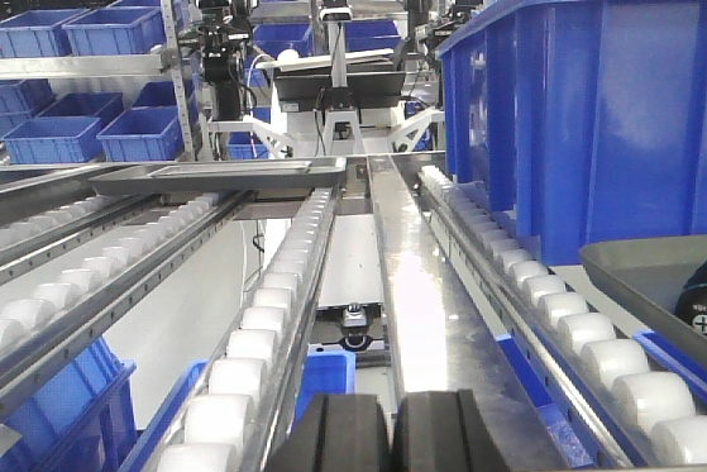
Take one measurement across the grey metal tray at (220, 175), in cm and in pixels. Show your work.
Real size ≈ 35.6 cm
Edges: (90, 180), (344, 171)
Apparent size = √((344 − 90)² + (180 − 171)²) = 254 px
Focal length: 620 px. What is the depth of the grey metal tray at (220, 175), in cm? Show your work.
Distance from the camera = focal length × real size ÷ apparent size = 620 × 35.6 ÷ 254 = 86.9 cm
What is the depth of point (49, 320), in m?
0.379
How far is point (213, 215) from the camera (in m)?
0.797
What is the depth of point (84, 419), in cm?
107.4
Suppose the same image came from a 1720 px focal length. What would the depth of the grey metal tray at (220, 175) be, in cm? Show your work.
Distance from the camera = focal length × real size ÷ apparent size = 1720 × 35.6 ÷ 254 = 241.1 cm
